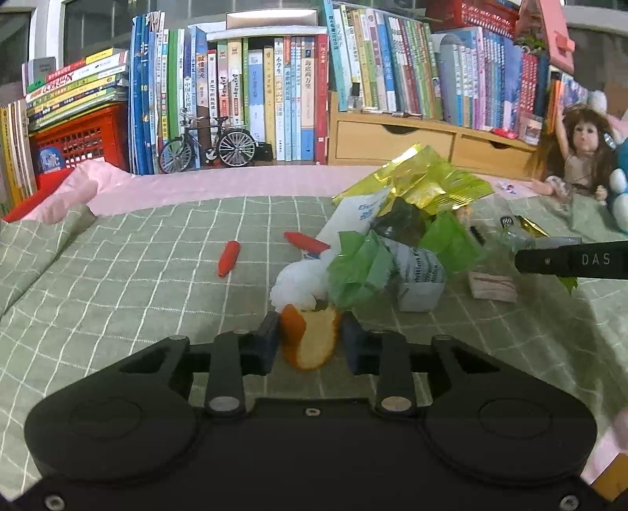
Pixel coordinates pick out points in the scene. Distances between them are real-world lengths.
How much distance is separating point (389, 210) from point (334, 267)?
0.090m

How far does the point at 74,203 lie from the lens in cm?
33.5

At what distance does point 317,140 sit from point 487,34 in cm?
45.2

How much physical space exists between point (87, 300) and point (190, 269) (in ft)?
0.326

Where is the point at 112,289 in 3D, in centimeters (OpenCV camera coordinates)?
(-16.9, 3.6, 20.6)

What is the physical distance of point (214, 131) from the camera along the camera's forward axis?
473mm

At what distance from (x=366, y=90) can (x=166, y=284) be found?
49.5 centimetres

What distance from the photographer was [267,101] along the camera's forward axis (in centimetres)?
48.2

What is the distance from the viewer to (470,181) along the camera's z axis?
252mm

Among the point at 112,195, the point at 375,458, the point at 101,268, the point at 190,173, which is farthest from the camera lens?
the point at 190,173

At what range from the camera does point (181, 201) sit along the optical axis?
35.3 cm

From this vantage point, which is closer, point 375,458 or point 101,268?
point 375,458

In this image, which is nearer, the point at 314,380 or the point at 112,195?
the point at 314,380

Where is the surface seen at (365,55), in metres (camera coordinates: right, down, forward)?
(0.104, -0.365, 0.466)

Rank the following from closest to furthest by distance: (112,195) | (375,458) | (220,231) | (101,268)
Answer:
1. (375,458)
2. (101,268)
3. (220,231)
4. (112,195)

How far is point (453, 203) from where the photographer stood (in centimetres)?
23.1

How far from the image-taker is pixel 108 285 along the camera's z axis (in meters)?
0.209

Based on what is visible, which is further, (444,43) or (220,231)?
(444,43)

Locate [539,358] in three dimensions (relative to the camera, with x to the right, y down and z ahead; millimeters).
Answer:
(169, 82, 156)

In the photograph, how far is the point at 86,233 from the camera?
278 millimetres

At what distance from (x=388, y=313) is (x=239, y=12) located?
53.2 cm

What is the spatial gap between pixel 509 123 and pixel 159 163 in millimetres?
746

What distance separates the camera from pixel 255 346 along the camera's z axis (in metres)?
0.094
